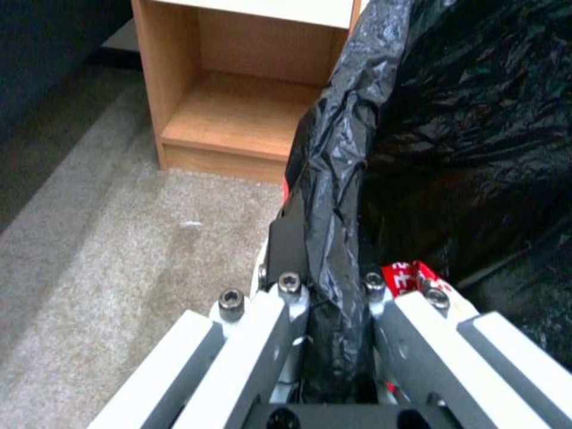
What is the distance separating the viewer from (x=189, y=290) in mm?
504

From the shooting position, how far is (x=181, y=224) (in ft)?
1.930

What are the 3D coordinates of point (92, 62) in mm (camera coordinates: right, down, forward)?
(-642, -376, 961)

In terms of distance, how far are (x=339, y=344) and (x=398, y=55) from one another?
9.0 centimetres

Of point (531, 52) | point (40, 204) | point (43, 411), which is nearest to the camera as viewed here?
point (531, 52)

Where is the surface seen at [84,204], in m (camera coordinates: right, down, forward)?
(-0.413, -0.014, 0.596)

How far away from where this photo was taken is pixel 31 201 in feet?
1.925

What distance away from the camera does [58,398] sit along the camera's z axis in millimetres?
389

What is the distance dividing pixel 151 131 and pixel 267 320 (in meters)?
0.789

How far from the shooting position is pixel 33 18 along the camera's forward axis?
421 mm

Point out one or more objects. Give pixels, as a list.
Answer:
- bin (476,149)

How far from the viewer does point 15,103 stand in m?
0.411

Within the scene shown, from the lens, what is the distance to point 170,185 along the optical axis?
0.653 m

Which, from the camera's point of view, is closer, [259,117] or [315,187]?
[315,187]

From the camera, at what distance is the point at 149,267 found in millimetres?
523

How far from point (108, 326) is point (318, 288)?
475 mm

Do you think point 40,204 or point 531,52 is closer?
point 531,52

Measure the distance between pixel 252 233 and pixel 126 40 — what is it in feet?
2.371
